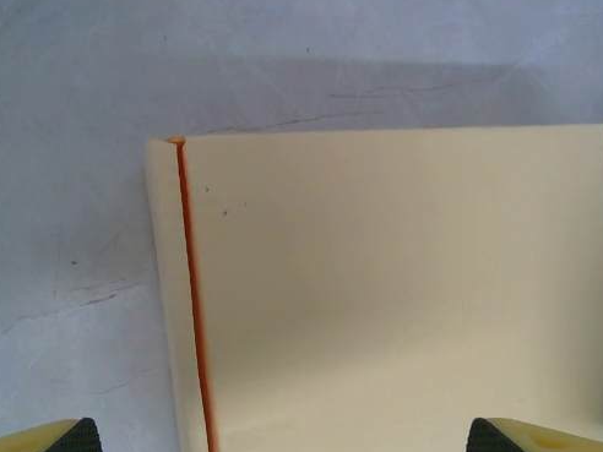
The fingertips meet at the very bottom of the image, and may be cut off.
**Question for the scene: gripper goes 90 mm ahead in its facing direction — is the box at pixel (408, 322) still beyond it?**
no

**Tell me whether the box at pixel (408, 322) is left or right of the end effector.**
right

